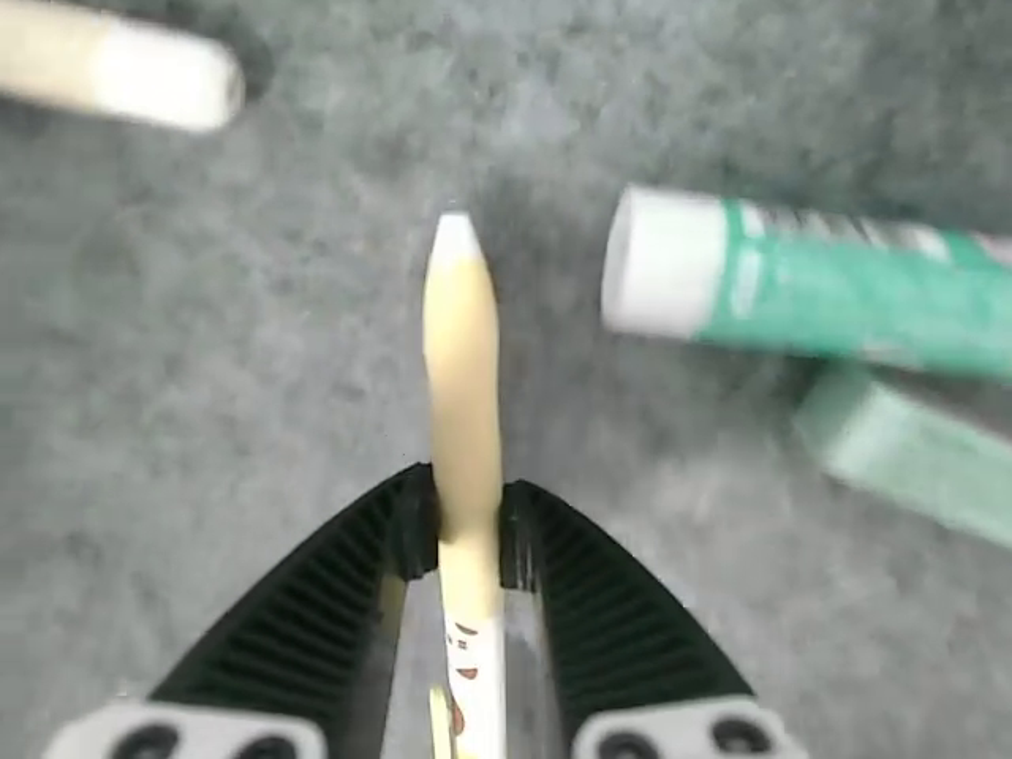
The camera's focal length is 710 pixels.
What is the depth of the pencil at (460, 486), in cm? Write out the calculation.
Physical span ≈ 1.1 cm
Edge pixels: (437, 487), (502, 485)
Span in the image = √((502 - 437)² + (487 - 485)²) = 65 px
Depth = focal length · physical span / span in the image = 710 · 1.1 / 65 = 12.0 cm
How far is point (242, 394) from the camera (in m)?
0.130
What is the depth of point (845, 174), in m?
0.111
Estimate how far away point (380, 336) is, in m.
0.124
